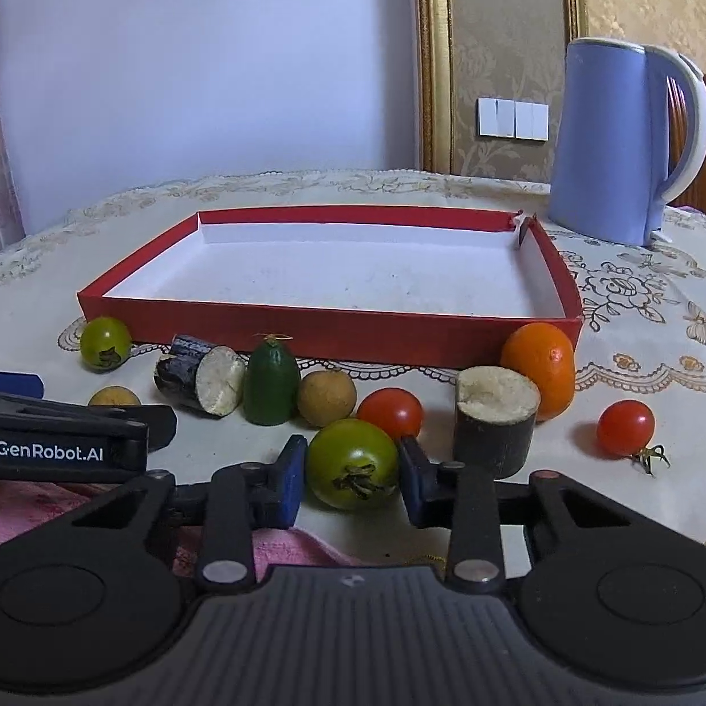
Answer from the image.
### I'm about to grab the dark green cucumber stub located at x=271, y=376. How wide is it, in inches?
around 1.0 in

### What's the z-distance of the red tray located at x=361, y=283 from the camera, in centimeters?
around 30.7 cm

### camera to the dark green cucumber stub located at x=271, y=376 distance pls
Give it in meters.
around 0.184 m

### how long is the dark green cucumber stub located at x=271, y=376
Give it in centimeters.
around 4.0 cm

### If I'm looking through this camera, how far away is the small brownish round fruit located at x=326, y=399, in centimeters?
around 18.0 cm

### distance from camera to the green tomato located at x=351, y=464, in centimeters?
around 13.8 cm

